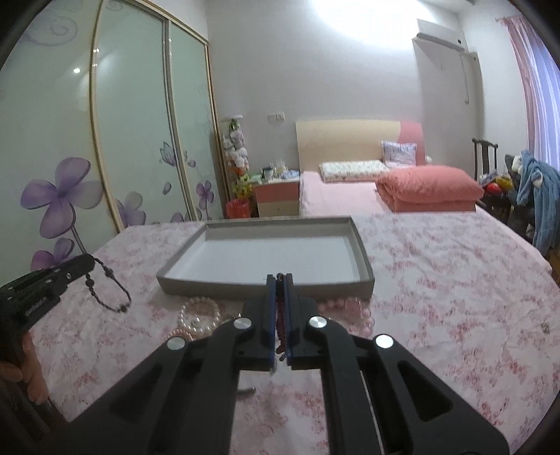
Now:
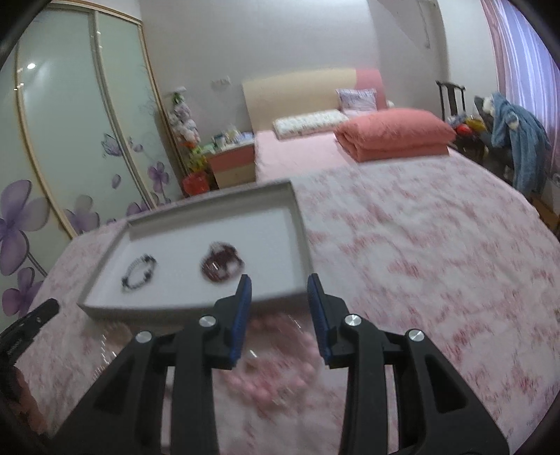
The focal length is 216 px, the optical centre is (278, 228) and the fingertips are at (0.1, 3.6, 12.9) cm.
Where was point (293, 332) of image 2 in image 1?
[356, 309]
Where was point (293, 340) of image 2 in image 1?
[356, 314]
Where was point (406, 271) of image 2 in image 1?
[427, 284]
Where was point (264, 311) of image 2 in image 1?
[339, 293]
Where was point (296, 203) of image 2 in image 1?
[356, 233]
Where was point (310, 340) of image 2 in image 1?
[368, 313]
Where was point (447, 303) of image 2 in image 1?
[454, 306]
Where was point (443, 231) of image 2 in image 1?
[456, 264]
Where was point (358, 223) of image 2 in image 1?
[397, 252]
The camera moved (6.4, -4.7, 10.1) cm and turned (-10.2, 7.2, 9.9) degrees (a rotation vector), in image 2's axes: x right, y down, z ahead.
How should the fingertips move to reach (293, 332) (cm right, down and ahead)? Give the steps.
In image 1: (356, 309)
Lens distortion: noticeable, but triangulation still works here
With the camera's turn undone = (356, 309) rotated by (10.2, -7.2, -9.9) degrees = (332, 254)
Shift in y = 254 − 332 = -78 px
Pixels from centre = 254 − 228 = 26 px
Depth = (focal length × move down − pixels from centre × move ahead) / shift = (216 × (-4.7) − 26 × 10.1) / (-78) = (-1015.2 − 262.6) / (-78) = -1277.8 / (-78) = 16.4 cm
Right of the camera ≈ 1.2 cm
Down from the camera ≈ 8.7 cm
Offset = (right, down, depth) − fingertips = (1.2, 8.7, 16.4) − (0.1, 3.6, 12.9) = (1.1, 5.1, 3.5) cm
Between the fingers? no
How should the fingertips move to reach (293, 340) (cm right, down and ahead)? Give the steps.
In image 1: (356, 314)
Lens distortion: noticeable, but triangulation still works here
With the camera's turn undone = (356, 314) rotated by (10.2, -7.2, -9.9) degrees = (333, 259)
Shift in y = 259 − 340 = -81 px
Pixels from centre = 259 − 228 = 31 px
Depth = (focal length × move down − pixels from centre × move ahead) / shift = (216 × (-4.7) − 31 × 10.1) / (-81) = (-1015.2 − 313.1) / (-81) = -1328.3 / (-81) = 16.4 cm
Right of the camera ≈ 1.2 cm
Down from the camera ≈ 9.4 cm
Offset = (right, down, depth) − fingertips = (1.2, 9.4, 16.4) − (0.1, 3.6, 12.9) = (1.1, 5.8, 3.5) cm
Between the fingers? no
